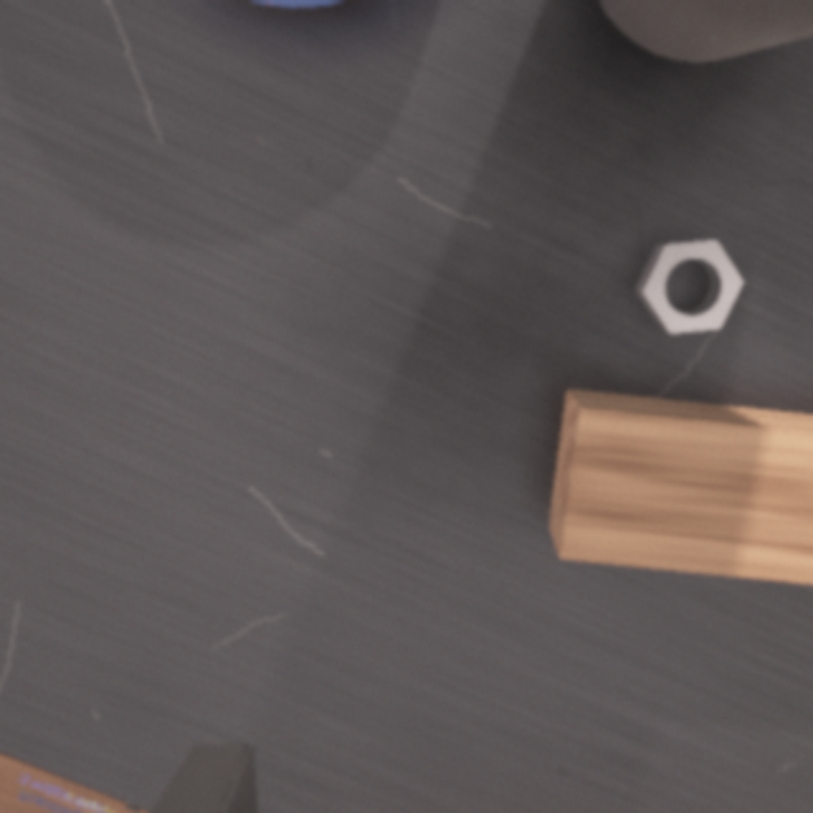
Question: my fingertips and the nut, less than 7 inches apart?
Answer: yes

Question: Where is the block relative to my fingertips, in my own frame, in inches?
Answer: right 2.3 inches, up 0.5 inches, forward 3.6 inches

Question: Pixel <750, 150>, left of the hand or right of it?
Answer: right

Question: How much space is there between your fingertips and pixel <525, 609>, in inches?
Answer: 4.7 inches

Question: How far up or down in the gripper frame must the TCP shift to be aligned with pixel <750, 150>, in inches?
Answer: up 3.4 inches

